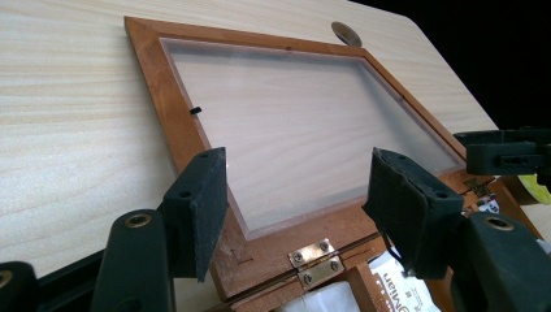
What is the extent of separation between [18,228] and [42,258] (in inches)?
0.67

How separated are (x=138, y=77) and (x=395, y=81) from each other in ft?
0.827

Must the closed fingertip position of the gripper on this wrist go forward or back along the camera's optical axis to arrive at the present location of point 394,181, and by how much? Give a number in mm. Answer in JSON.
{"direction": "back", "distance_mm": 33}

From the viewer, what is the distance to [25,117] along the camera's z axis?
0.146 meters

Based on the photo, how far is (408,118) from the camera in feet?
0.927

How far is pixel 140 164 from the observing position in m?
0.161

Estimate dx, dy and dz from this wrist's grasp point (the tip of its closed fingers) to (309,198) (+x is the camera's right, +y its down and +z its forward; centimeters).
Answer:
(1.5, 2.3, 9.1)

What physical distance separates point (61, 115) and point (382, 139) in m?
0.254

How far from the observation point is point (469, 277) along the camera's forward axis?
0.061 m

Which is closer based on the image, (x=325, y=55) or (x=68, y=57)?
(x=68, y=57)

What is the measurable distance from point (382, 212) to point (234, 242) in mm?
61

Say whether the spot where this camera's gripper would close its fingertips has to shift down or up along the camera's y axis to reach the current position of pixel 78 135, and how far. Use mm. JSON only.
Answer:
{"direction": "up", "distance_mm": 19}

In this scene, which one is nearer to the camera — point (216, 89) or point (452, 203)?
point (452, 203)

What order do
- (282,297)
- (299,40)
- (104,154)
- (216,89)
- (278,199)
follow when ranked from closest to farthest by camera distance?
(282,297)
(104,154)
(278,199)
(216,89)
(299,40)

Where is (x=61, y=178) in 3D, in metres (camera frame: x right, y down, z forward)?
(-0.107, 0.011, 0.140)

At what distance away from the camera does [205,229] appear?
0.245 feet

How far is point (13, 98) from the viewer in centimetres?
14.8

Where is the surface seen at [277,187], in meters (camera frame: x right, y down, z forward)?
(0.001, 0.022, 0.196)

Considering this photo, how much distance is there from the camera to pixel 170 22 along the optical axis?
8.23 inches

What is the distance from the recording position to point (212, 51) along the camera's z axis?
221 millimetres

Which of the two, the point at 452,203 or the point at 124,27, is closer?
the point at 452,203

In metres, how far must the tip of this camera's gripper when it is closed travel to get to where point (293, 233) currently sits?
0.032

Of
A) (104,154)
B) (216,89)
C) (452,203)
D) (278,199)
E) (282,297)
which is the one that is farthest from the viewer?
(216,89)

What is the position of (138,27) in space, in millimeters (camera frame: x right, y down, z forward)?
(-93, -87, 190)

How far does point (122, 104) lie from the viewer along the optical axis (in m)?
0.175

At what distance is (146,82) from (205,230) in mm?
120

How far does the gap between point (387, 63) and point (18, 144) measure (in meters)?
0.394
